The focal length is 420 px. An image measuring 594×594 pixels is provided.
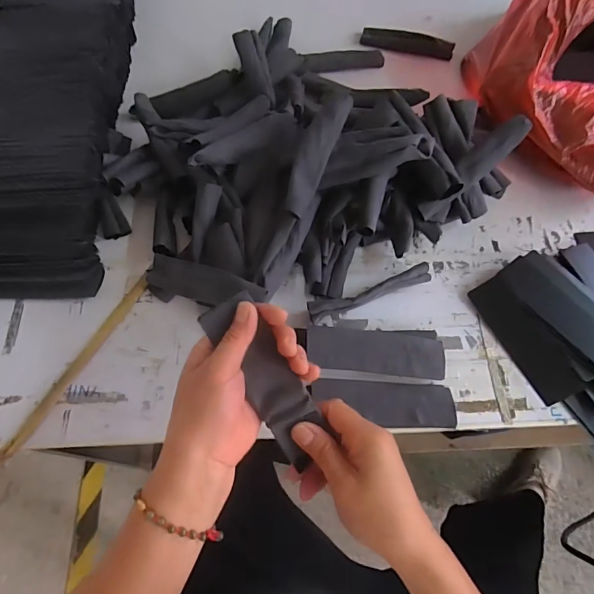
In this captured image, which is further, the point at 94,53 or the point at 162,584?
the point at 94,53

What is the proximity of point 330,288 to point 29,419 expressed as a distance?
0.35 m

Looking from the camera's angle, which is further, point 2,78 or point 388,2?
point 388,2

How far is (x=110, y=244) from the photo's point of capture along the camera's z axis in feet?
1.70

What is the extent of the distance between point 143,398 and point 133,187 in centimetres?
24.9

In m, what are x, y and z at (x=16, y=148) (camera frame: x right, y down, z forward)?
(-0.309, -0.164, 0.463)

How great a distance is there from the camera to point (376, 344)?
1.499 feet

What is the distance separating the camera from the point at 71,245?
479mm

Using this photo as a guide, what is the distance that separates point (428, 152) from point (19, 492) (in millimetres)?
1271

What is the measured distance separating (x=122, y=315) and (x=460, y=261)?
414 mm

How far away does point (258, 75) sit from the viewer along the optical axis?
1.872 feet

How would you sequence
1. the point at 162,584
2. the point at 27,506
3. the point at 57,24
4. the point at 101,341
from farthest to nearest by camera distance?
1. the point at 27,506
2. the point at 57,24
3. the point at 101,341
4. the point at 162,584

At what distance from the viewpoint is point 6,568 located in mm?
1036

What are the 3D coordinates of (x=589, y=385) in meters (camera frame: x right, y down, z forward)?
(0.317, 0.095, 0.455)

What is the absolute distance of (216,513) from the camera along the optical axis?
12.55 inches

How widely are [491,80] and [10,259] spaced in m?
0.66

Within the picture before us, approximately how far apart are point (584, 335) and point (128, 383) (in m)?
0.50

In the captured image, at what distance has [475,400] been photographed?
45.8cm

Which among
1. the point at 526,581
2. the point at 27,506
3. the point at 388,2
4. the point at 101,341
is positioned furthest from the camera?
the point at 27,506

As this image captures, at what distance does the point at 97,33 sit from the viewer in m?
0.55

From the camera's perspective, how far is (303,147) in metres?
0.46

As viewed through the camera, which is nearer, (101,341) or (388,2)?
(101,341)

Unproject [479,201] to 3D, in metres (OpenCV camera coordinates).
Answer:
(0.223, -0.116, 0.512)
